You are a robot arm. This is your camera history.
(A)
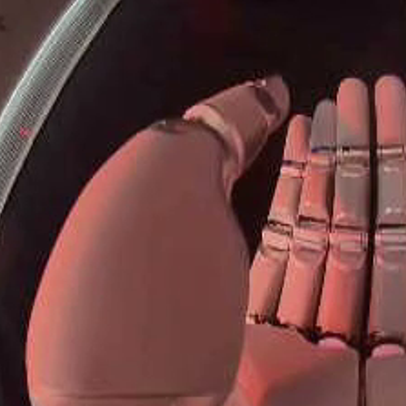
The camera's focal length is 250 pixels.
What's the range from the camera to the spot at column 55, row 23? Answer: Estimated at 1206 mm.
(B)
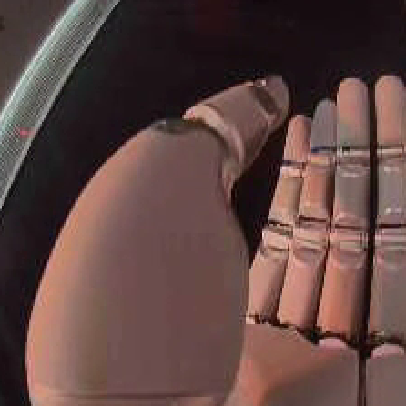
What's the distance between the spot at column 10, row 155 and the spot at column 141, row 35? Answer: The distance is about 988 mm.
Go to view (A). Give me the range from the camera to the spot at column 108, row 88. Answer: Looks like 1086 mm.
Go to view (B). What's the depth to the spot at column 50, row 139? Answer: Depth: 1200 mm.
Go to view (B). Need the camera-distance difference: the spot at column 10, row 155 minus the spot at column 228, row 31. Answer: Around 362 mm, I think.
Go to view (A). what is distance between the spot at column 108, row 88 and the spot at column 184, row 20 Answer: 444 mm or so.
